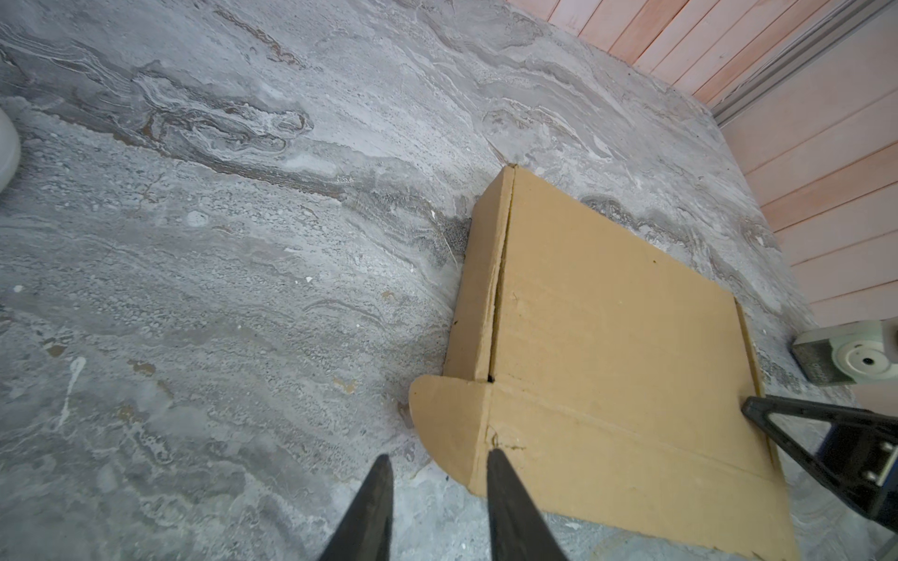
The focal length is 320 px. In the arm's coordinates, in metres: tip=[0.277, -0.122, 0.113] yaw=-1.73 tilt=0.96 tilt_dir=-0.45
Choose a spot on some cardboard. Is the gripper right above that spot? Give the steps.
Cardboard: at (600, 359)
Spot straight below the gripper: (366, 460)
Offset right in the image ≈ 0.139 m
Offset up in the image ≈ 0.056 m
Image right, in the arm's axes = (cos(yaw), sin(yaw)) = (cos(-1.73), sin(-1.73)) = (-0.159, -0.987)
Image up, in the arm's axes = (-sin(yaw), cos(yaw)) = (0.987, -0.159)
Move = offset right · image right + offset up · image up = 0.139 · (-0.159, -0.987) + 0.056 · (0.987, -0.159) = (0.033, -0.146) m
Target = tip + move = (0.277, -0.122) + (0.033, -0.146) = (0.310, -0.268) m
Length of the move = √(0.033² + (-0.146)²) = 0.150 m
Lined up (within 0.02 m)? 0.150 ≥ 0.02, so no
